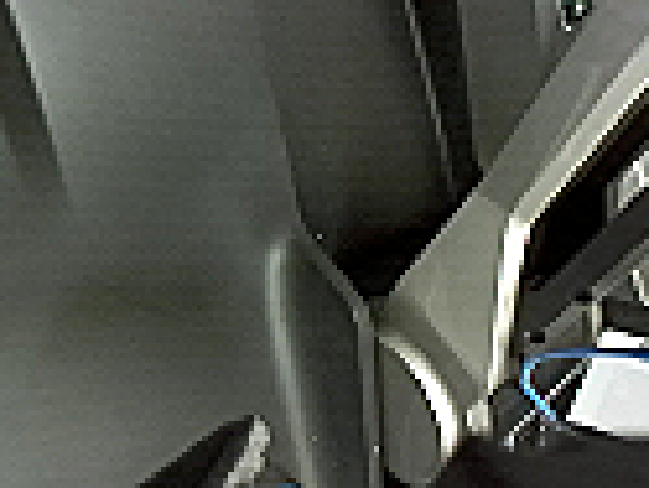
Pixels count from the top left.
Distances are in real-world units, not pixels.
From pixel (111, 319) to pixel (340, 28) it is 25.9 cm.
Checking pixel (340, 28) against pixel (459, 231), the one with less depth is pixel (459, 231).
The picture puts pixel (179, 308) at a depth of 24.4 cm.
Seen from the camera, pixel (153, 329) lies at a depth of 23.6 cm.
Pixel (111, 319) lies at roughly 22.3 cm from the camera.
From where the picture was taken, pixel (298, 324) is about 28.0 cm away.
